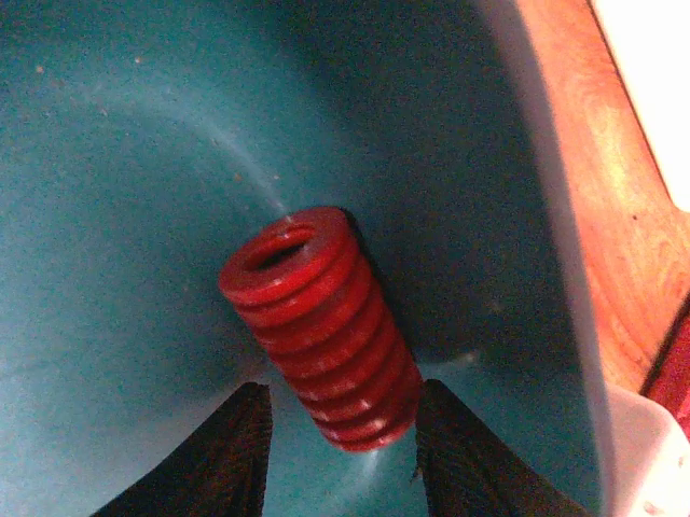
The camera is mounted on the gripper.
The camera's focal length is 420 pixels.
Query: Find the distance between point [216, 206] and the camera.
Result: 9.3 cm.
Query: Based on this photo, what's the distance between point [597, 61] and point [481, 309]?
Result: 14.1 cm.
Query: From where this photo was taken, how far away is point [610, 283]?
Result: 20.8 cm.
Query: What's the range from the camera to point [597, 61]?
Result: 16.1 cm.
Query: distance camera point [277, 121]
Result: 8.4 cm.
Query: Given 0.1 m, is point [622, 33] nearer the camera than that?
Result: No.
